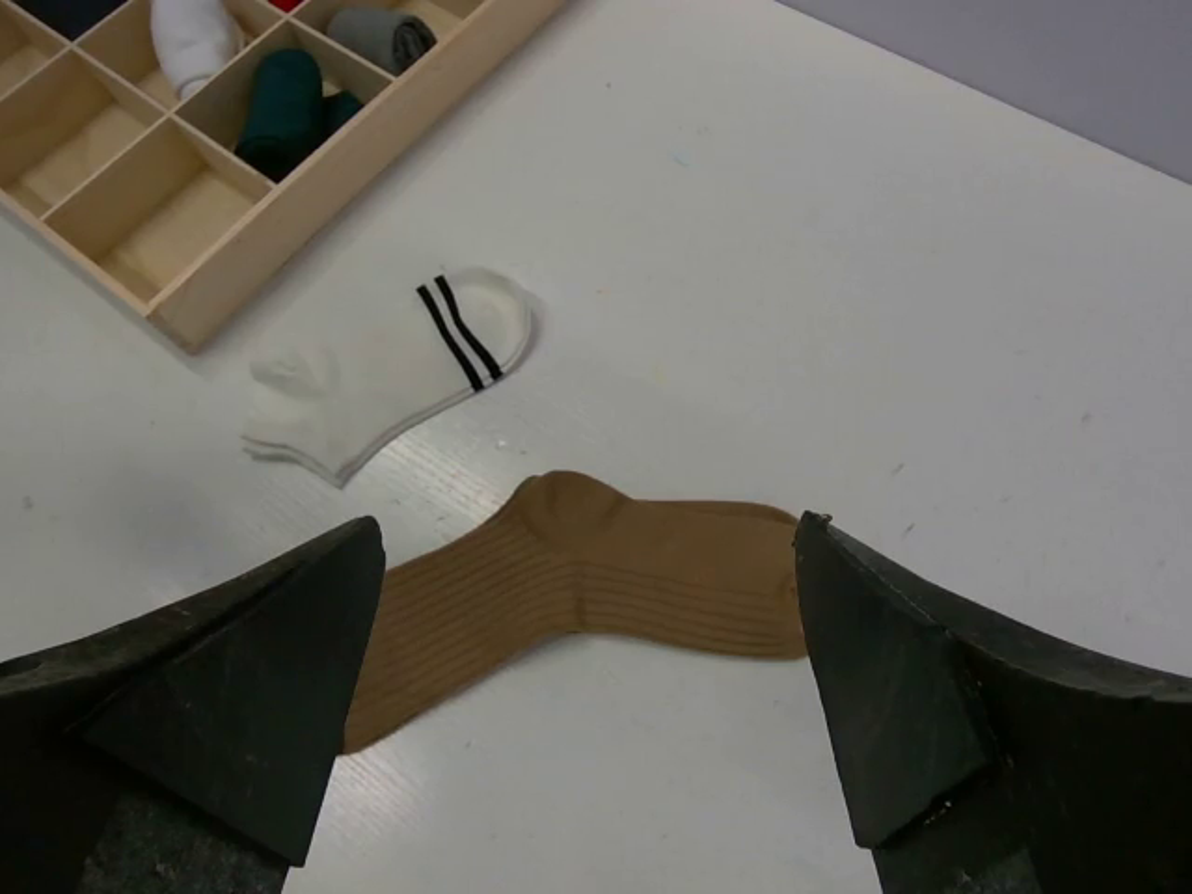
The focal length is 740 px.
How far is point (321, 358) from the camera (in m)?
0.46
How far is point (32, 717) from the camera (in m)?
0.06
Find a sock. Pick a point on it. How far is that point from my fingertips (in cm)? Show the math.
Where the fingertips would meet: pixel (585, 534), depth ≈ 14.9 cm
Sock: pixel (332, 399), depth ≈ 45.2 cm
Ahead = object depth - fingertip depth = 45.2 - 14.9 = 30.3 cm
Right of the fingertips ≈ -16.7 cm
Down from the fingertips ≈ -4.6 cm
Distance = √(ahead² + right² + down²) = √(30.3² + (-16.7)² + (-4.6)²) = 34.9 cm
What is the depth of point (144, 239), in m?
0.51
